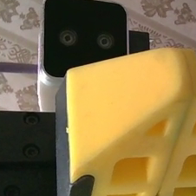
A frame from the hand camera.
<question>In this picture, how far from the camera is point [173, 44]?
A) 67.6 centimetres
B) 42.0 centimetres</question>
<answer>A) 67.6 centimetres</answer>
<question>Any idea how far point [101, 64] is from point [134, 140]?
A) 4.6 centimetres
B) 2.5 centimetres</question>
<answer>B) 2.5 centimetres</answer>
<question>Using depth, how far is point [126, 153] from point [66, 94]?
A) 2.8 centimetres
B) 5.4 centimetres
C) 20.0 centimetres
D) 10.4 centimetres</question>
<answer>A) 2.8 centimetres</answer>
<question>Is point [36, 176] less than 6.9 centimetres from the camera?
A) No
B) Yes</question>
<answer>A) No</answer>
